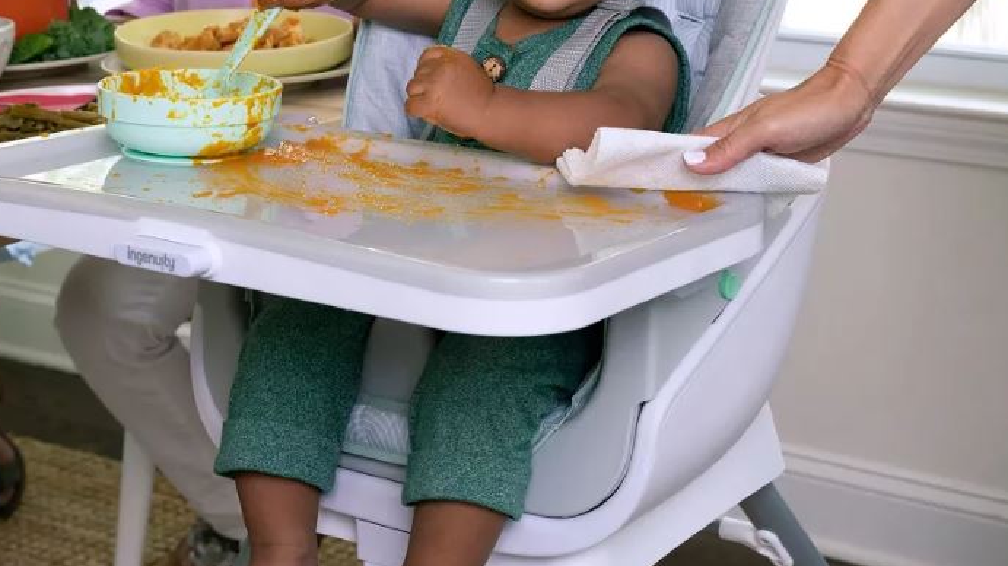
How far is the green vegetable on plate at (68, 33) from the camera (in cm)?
168.4
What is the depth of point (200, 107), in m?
1.157
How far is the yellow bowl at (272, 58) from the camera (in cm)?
161.0
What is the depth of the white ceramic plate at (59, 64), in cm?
165.3
